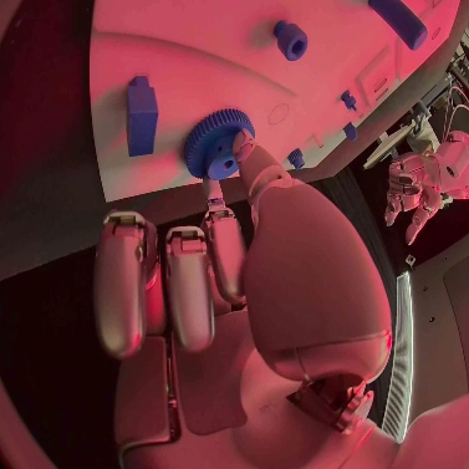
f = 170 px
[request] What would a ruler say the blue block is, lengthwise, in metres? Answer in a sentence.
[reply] Physically, the blue block is about 0.031 meters in length.
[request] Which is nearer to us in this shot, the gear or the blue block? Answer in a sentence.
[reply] When the gear and the blue block are compared by distance to the camera, the closer is the blue block.
